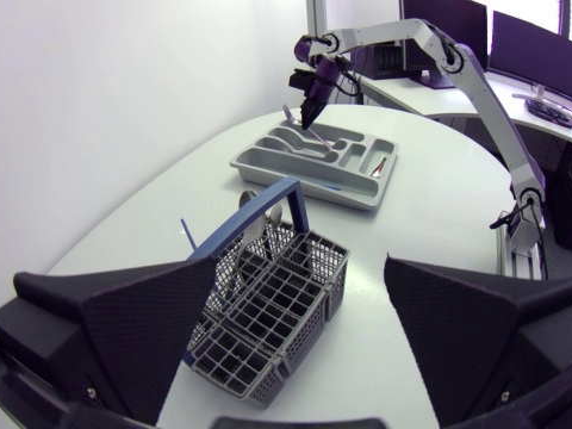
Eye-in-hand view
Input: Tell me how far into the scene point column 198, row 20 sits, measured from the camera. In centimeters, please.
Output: 66.3 cm
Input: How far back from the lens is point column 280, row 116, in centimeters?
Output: 97.4 cm
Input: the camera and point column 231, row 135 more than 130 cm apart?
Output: no
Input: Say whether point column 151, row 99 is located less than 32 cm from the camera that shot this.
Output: no
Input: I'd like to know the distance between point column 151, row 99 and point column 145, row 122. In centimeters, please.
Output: 6.7 cm
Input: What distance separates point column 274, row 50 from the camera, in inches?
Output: 40.1 in
